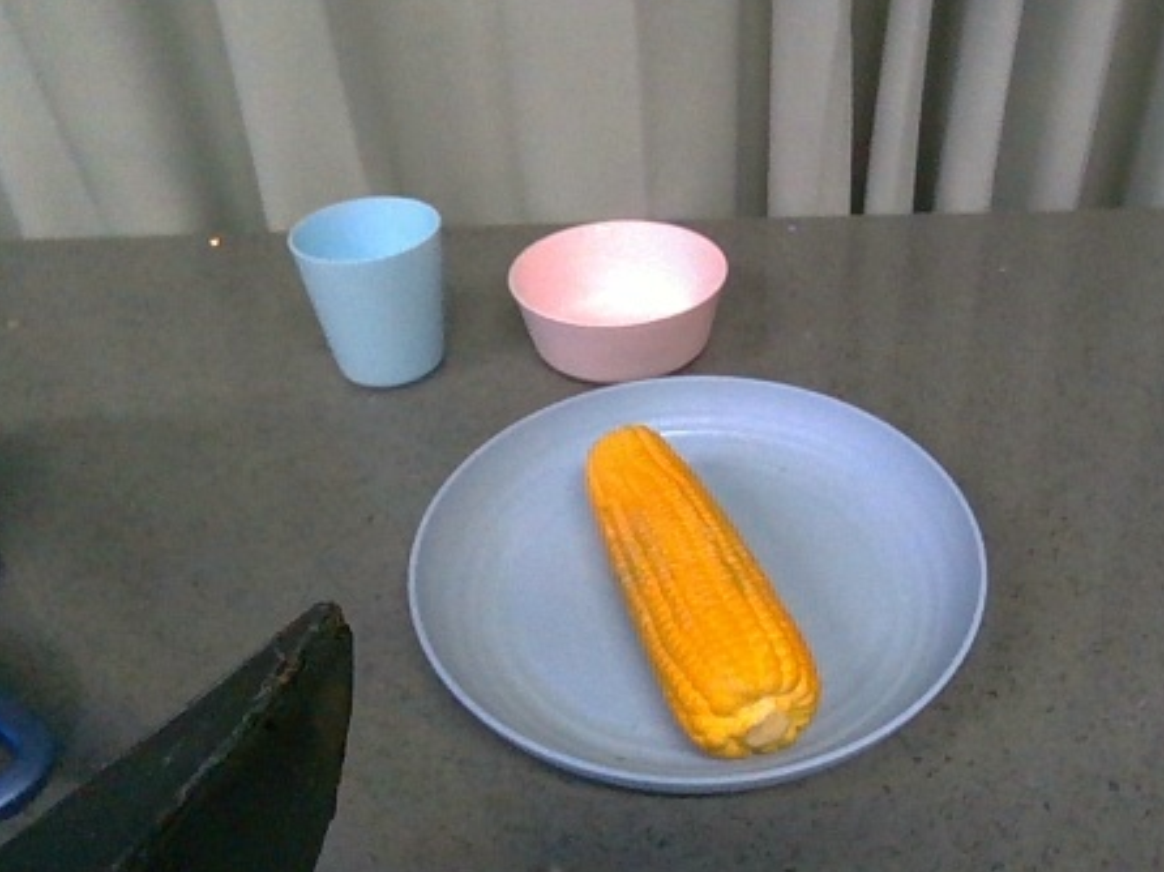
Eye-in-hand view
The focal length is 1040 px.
<question>How wide should I open the fingers to get around the corn? Roughly is fine.</question>
<answer>Approximately 5 centimeters</answer>
<question>Okay, the corn versus the plate: which one's closer to the camera?</question>
<answer>The corn</answer>
<question>How far off is the plate near (x=862, y=531) from the corn near (x=724, y=643)? Roughly is fine.</question>
<answer>Approximately 12 centimeters</answer>
